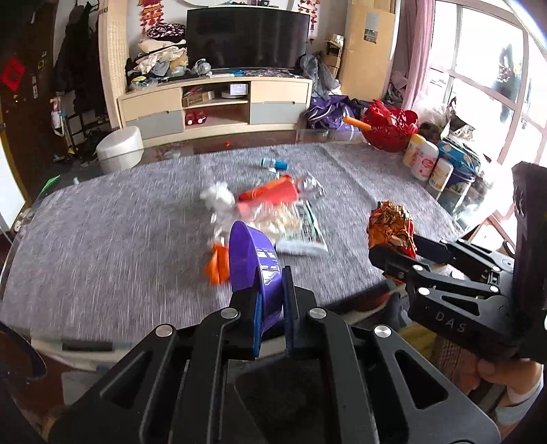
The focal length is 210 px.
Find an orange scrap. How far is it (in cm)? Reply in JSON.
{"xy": [217, 264], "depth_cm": 21.7}
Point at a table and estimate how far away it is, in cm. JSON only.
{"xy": [102, 239], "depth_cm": 26.1}
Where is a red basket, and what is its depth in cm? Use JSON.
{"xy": [389, 126], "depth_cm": 50.0}
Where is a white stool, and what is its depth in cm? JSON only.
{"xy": [119, 147], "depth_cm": 91.5}
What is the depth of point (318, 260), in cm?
27.3
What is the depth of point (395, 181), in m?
0.448
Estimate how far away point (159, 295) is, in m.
0.214
